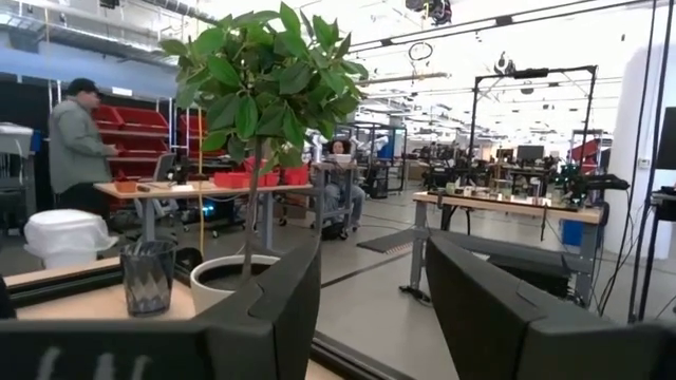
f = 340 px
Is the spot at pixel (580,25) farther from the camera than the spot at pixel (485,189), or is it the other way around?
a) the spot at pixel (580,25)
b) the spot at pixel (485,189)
a
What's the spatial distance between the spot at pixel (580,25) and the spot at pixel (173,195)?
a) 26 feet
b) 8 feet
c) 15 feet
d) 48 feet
c
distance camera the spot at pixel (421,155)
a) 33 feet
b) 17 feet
b
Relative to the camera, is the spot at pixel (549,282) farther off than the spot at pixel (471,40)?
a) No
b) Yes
a
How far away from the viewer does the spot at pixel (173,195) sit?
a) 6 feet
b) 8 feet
b
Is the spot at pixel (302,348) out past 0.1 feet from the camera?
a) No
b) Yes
b
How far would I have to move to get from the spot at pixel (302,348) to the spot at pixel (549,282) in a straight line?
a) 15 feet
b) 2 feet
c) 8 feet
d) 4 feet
c
